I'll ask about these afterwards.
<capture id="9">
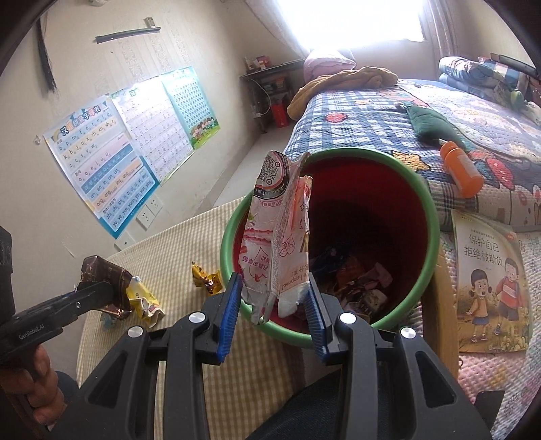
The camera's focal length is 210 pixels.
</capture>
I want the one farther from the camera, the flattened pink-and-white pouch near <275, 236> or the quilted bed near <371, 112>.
quilted bed
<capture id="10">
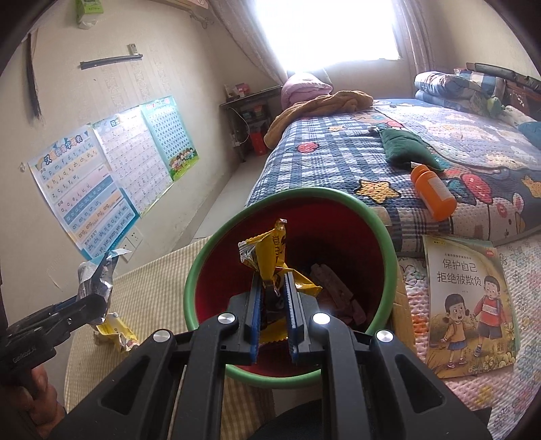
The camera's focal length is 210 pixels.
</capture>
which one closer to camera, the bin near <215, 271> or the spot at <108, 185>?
bin near <215, 271>
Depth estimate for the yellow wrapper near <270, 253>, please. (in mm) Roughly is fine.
118
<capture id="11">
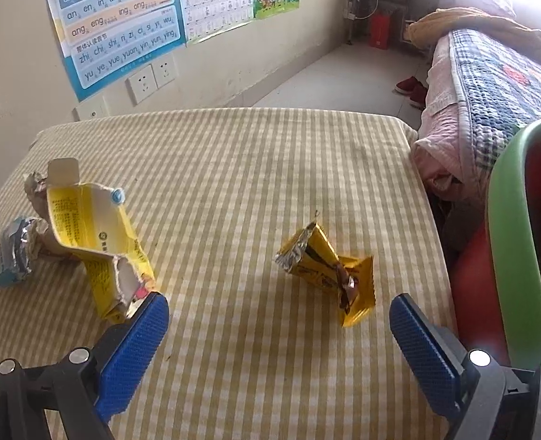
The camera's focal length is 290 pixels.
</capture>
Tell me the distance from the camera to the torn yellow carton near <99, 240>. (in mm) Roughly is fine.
178
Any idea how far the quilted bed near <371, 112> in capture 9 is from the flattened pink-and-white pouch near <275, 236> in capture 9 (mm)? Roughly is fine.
729
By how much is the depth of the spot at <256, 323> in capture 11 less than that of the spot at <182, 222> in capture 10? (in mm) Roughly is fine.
1141
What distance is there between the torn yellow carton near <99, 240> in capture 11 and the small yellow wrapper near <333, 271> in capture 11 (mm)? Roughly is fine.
157
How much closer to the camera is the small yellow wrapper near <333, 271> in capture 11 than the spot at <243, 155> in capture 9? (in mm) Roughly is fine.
1675
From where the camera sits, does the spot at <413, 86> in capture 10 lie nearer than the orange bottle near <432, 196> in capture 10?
No.
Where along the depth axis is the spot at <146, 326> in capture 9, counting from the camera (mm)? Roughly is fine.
308
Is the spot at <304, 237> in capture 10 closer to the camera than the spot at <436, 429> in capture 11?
No.
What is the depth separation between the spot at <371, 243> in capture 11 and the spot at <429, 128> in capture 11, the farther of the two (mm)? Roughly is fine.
105
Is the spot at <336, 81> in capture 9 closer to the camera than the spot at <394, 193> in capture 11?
No.
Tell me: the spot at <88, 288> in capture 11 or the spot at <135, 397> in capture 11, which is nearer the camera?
spot at <135, 397> in capture 11
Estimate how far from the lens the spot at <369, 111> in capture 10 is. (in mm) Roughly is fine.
1042
